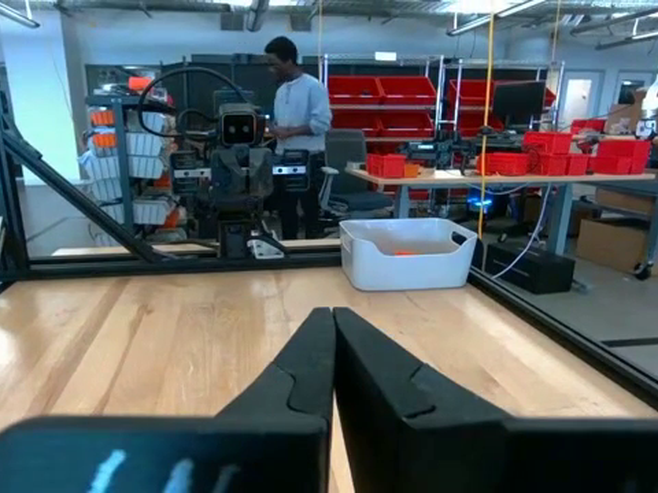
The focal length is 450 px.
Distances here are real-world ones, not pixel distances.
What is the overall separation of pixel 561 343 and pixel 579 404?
0.381ft

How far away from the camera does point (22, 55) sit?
14.916ft

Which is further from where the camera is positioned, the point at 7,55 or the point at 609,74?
the point at 609,74

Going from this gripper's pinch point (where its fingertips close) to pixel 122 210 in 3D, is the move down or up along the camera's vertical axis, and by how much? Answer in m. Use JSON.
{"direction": "up", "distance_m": 0.240}

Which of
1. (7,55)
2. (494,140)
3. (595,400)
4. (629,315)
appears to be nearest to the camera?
(595,400)

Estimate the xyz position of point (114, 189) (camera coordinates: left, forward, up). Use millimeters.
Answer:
(1298, 2555, 344)

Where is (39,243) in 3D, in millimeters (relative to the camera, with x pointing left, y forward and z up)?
(2252, 3216, 27)

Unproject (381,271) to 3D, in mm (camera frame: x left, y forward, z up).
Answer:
(-75, 656, -37)

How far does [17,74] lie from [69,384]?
18.523 feet

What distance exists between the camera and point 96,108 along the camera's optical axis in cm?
245.0

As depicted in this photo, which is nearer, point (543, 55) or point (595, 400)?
point (595, 400)

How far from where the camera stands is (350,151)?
11.419 feet

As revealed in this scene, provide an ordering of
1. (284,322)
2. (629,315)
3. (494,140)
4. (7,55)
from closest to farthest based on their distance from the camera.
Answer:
(284,322)
(629,315)
(494,140)
(7,55)

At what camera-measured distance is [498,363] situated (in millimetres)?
484

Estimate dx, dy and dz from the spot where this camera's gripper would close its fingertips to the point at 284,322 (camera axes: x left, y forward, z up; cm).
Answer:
(5.8, 45.3, -7.8)

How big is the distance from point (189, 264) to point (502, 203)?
383.8cm

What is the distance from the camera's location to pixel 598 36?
16.635ft

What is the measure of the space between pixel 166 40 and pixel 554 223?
4335 millimetres

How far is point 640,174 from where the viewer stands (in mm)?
2859

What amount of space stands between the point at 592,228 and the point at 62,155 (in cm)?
528.4

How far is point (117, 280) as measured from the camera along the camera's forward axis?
680mm

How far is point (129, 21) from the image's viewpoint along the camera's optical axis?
15.478 feet

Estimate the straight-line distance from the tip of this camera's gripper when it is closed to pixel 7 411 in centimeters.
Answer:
40.1

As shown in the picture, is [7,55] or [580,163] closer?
[580,163]

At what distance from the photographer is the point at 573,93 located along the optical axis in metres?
5.13

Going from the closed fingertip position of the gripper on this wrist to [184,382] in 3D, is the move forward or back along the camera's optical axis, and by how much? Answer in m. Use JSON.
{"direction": "forward", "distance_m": 0.312}

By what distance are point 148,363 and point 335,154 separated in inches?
126.12
